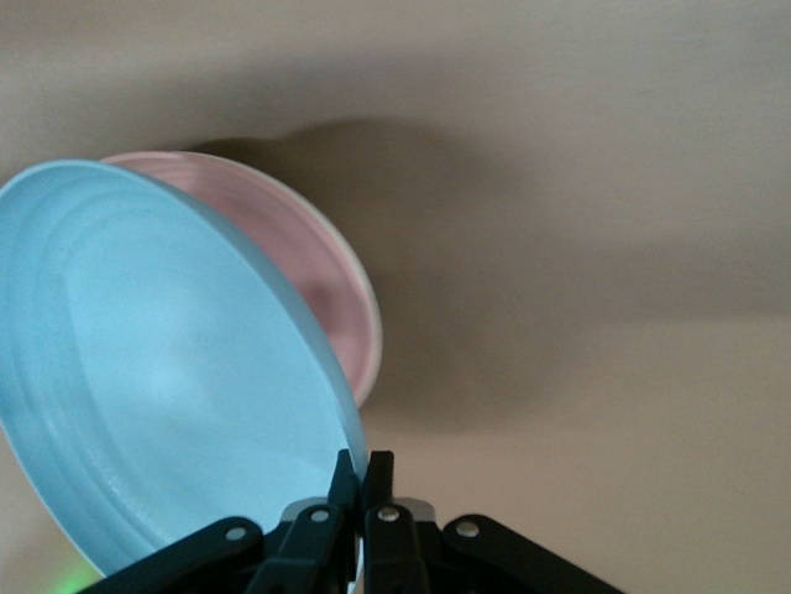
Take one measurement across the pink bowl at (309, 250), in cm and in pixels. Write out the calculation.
Real span ≈ 14.7 cm
Edge pixels: (176, 152), (381, 350)
Span in pixels = √((381 − 176)² + (350 − 152)²) = 285 px
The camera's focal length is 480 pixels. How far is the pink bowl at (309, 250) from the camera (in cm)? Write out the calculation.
Depth = focal length × real span / span in pixels = 480 × 14.7 / 285 = 24.8 cm
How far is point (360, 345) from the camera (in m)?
0.272
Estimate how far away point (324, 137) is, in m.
0.254
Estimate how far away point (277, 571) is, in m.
0.089
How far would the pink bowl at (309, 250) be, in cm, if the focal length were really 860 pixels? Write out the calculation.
Depth = focal length × real span / span in pixels = 860 × 14.7 / 285 = 44.4 cm
